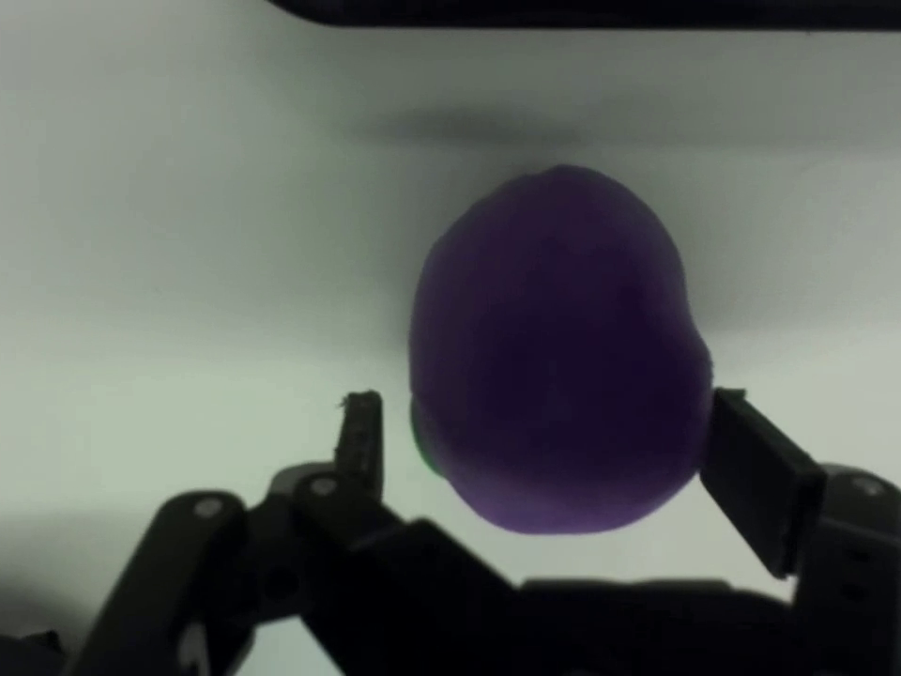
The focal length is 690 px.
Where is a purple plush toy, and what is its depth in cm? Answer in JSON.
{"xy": [557, 339], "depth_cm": 12.5}
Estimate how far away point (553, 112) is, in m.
0.175
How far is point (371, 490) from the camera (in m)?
0.129
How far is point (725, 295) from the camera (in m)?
0.185
